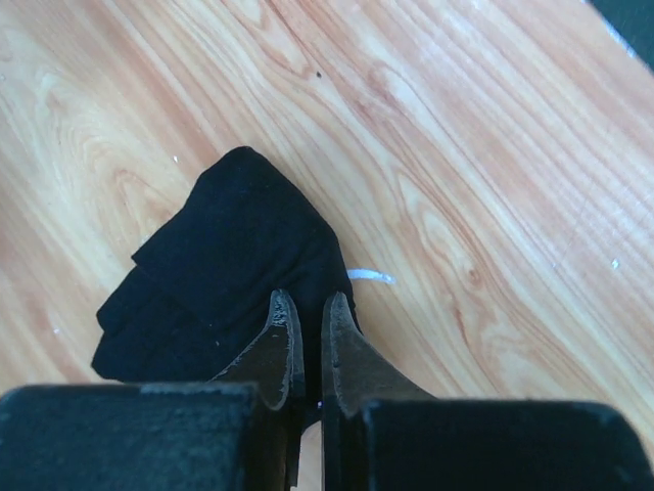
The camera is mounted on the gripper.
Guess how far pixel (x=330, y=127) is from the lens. Approximately 15.8 centimeters
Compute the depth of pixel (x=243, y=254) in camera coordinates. Approximately 14.9 centimeters
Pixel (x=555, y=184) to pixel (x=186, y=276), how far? Approximately 12.4 centimeters
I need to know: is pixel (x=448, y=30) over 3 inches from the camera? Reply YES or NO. YES
